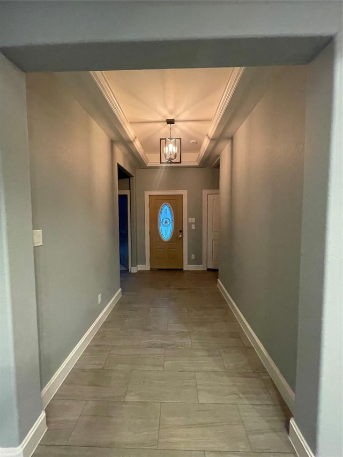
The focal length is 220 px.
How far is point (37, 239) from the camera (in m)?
1.634
